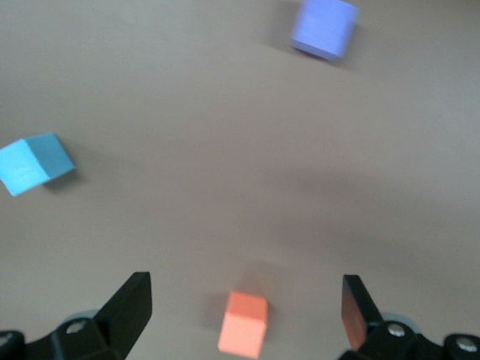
Best lateral move for the gripper to line up with the orange block @ (244, 334): left.
The gripper is, relative to the blue block @ (34, 164) in this image, on the right.
Vertical direction in the photo, the blue block @ (34, 164) to the orange block @ (244, 334): down.
